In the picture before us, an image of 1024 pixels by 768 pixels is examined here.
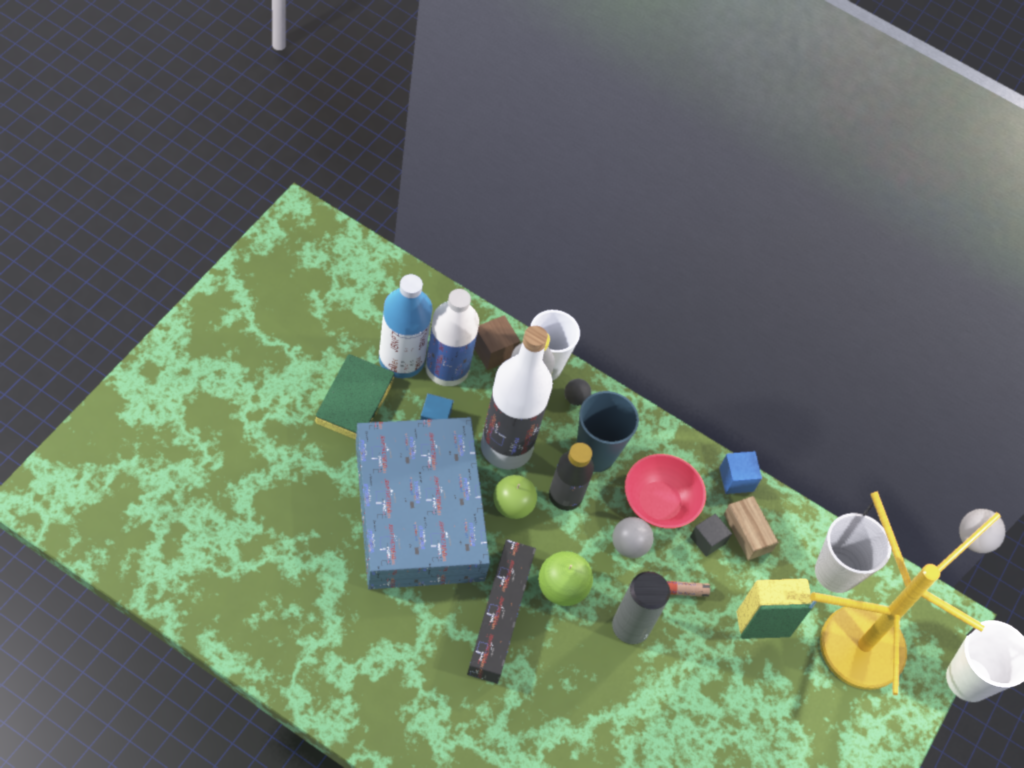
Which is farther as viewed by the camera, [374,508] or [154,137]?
[154,137]

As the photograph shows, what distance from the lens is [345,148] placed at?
323.0 centimetres

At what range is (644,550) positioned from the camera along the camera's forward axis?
2103mm

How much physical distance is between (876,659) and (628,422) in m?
0.469

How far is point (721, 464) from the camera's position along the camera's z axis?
2217 mm

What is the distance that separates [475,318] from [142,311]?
106.5 cm

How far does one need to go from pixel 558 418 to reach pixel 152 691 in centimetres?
90.1

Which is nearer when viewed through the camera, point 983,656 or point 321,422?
point 983,656

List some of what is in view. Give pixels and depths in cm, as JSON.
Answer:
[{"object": "cup", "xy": [853, 550], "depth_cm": 205.9}, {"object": "box", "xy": [501, 612], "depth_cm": 203.2}]

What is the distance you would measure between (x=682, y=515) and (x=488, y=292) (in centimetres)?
92.7

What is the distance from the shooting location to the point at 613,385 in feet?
7.468

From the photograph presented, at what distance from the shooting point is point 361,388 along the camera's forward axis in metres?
2.191

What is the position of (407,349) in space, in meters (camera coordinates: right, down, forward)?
(-0.148, -0.049, 2.167)

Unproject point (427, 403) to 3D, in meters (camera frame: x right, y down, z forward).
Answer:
(-0.120, 0.028, 2.176)

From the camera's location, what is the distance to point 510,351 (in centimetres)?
224.8

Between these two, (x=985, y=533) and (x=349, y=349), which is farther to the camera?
(x=349, y=349)

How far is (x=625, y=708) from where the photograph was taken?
202.6cm

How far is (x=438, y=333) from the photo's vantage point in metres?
2.134
